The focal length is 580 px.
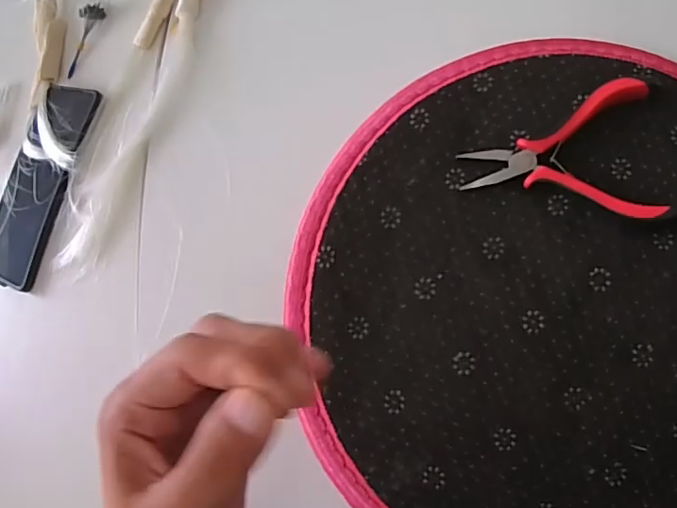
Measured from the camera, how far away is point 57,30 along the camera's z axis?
18.79 inches

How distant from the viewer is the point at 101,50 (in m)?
0.451

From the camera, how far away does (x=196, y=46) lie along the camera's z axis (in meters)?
0.408

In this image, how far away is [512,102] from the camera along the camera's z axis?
301 mm

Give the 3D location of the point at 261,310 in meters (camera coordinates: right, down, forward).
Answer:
(-0.046, 0.032, 0.338)

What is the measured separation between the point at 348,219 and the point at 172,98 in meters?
0.180

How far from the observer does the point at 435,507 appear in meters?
0.262

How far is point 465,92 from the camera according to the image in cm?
31.2

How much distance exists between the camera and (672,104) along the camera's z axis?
0.888 feet

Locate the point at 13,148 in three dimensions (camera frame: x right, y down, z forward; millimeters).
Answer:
(-303, -100, 466)

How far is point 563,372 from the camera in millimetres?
259

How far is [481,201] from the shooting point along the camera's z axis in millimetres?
295

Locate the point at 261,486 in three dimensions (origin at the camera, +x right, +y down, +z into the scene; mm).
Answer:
(-46, 125, 299)
